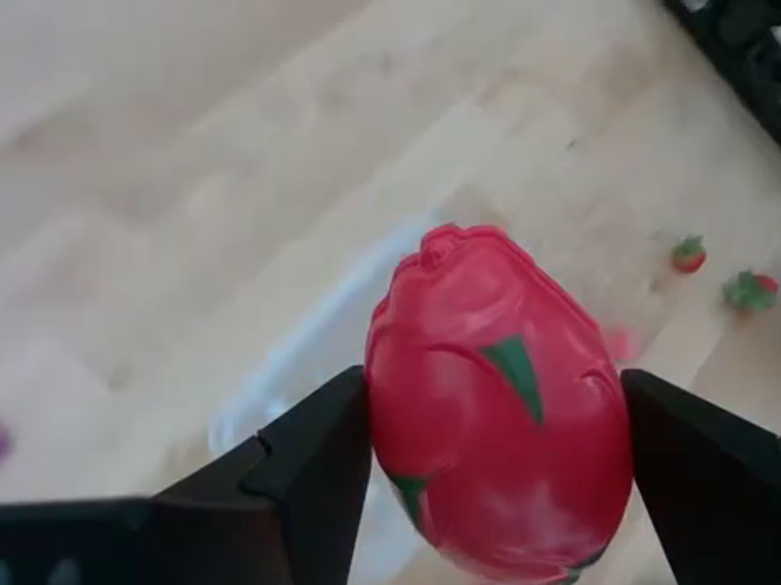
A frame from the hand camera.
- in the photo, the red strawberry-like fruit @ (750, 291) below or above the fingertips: above
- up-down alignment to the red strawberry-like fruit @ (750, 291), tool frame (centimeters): down: 8.9
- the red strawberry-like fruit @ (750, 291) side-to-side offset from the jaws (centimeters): right: 23.6
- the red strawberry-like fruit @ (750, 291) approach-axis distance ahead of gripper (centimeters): 33.4
